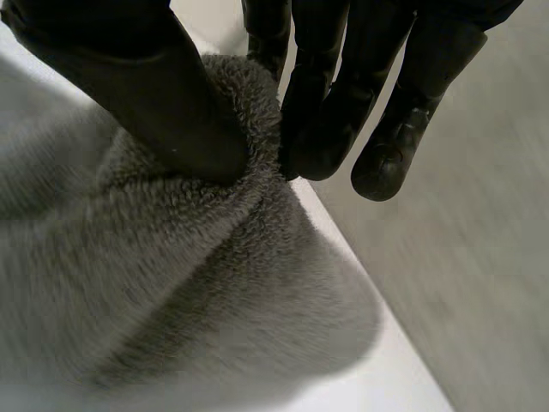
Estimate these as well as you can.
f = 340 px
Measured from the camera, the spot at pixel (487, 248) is 51.0 centimeters away.
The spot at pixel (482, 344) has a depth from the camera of 49.9 centimeters.
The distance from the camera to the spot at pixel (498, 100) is 52.4 centimeters.
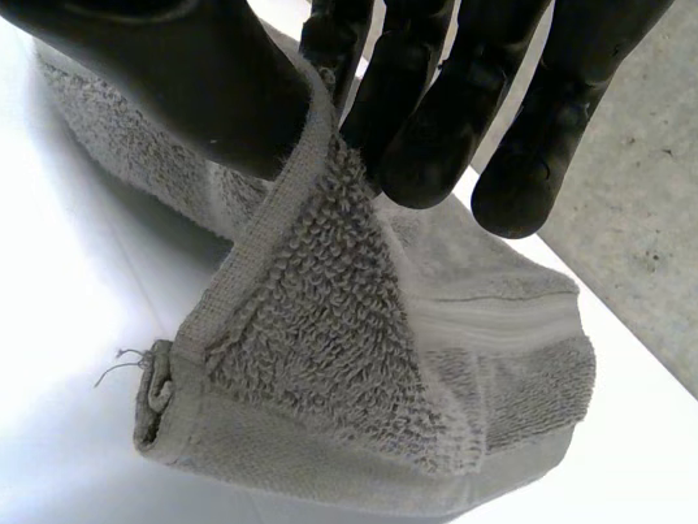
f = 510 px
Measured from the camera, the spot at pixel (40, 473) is 16.0 centimeters away.
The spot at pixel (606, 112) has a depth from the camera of 58.7 centimeters.
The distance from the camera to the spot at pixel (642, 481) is 37.6 centimeters.
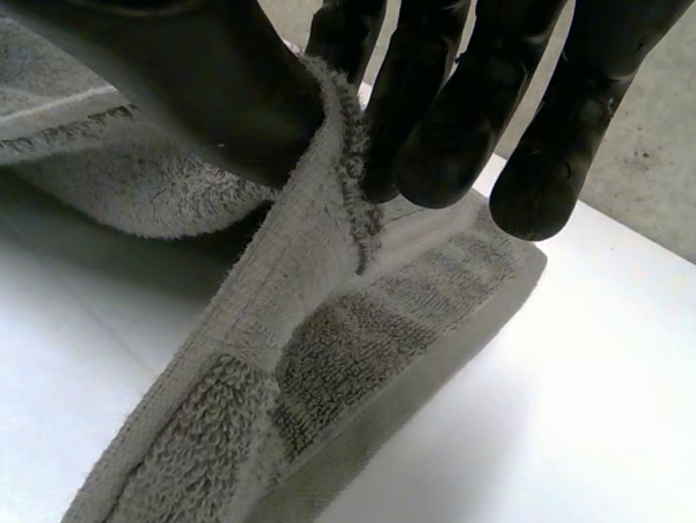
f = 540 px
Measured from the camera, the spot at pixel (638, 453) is 28.3 centimeters away.
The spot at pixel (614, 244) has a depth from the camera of 53.0 centimeters.
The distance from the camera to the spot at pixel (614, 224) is 58.0 centimeters.
